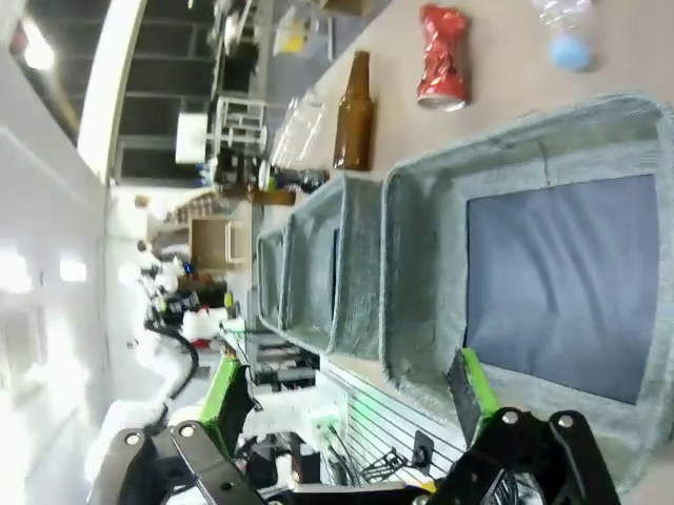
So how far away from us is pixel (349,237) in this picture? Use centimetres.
42.9
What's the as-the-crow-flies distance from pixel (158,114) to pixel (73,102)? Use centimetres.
135.2
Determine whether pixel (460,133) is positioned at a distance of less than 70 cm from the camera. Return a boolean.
True
